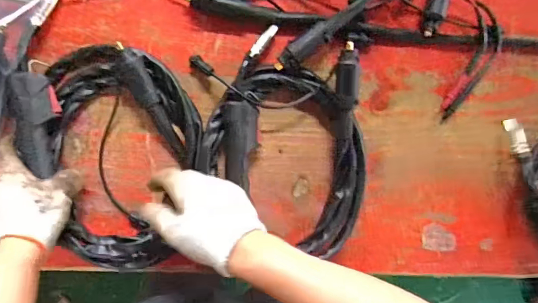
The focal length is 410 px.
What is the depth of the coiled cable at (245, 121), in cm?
58.8
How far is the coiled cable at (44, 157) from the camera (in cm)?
54.5
